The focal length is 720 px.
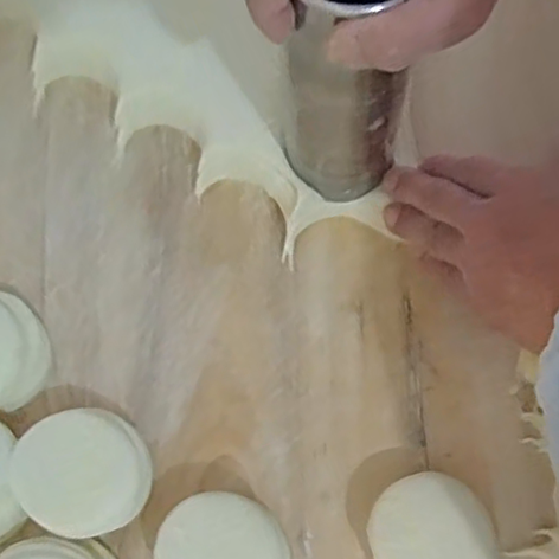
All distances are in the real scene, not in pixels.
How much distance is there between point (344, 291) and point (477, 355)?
86mm

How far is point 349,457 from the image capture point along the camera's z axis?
0.38 metres

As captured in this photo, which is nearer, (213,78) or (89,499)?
(89,499)

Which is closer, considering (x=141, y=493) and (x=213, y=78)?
(x=141, y=493)

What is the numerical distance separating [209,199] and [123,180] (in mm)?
52

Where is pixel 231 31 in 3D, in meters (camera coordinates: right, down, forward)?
(-0.027, -0.139, 0.452)

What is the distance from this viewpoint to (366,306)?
418mm

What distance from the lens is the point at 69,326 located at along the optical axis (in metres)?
0.41

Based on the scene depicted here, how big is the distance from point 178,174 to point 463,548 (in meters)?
0.27

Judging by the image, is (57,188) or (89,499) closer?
(89,499)

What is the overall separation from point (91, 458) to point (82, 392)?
0.182ft

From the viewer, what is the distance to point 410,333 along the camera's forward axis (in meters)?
0.41

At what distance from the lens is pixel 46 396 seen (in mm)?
387

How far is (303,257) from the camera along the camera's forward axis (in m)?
0.43

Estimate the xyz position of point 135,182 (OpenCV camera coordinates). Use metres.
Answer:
(-0.085, -0.054, 0.450)

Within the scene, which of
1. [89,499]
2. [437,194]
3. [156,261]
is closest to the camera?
[89,499]

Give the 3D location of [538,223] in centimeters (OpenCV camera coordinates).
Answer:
(11.5, -2.4, 32.4)

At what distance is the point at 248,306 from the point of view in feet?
1.37

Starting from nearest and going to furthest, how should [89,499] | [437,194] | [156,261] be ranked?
[89,499] → [437,194] → [156,261]

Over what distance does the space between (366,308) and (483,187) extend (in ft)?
0.32

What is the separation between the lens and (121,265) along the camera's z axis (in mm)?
426

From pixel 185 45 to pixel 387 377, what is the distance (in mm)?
225

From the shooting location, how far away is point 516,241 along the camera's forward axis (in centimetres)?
32.8
